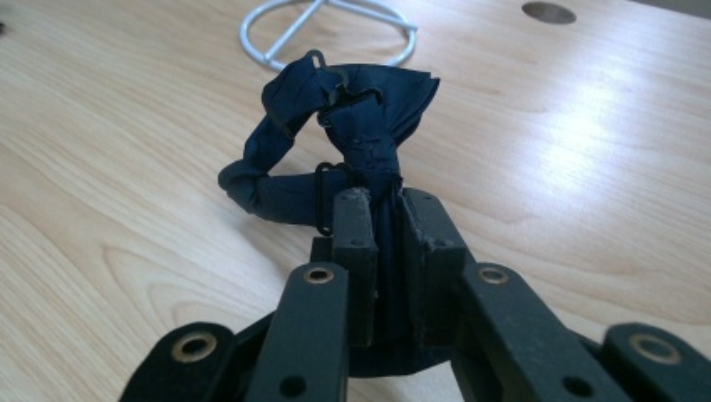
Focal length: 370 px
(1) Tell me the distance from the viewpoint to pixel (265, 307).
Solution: 5.6 in
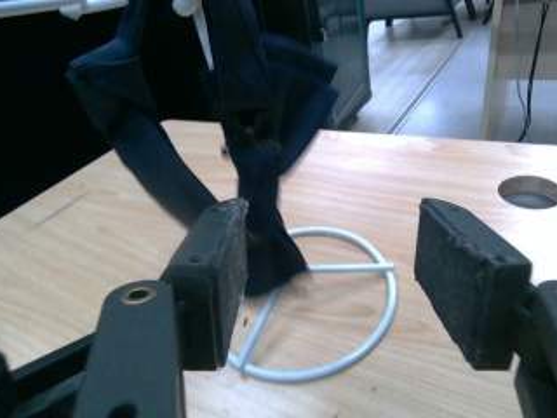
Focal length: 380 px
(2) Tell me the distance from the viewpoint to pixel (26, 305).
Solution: 13.2 in
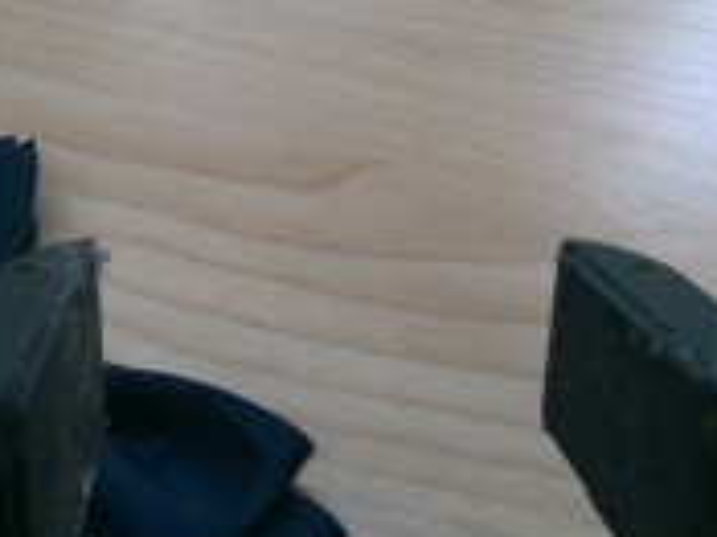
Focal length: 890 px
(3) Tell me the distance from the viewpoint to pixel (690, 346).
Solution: 3.2 in
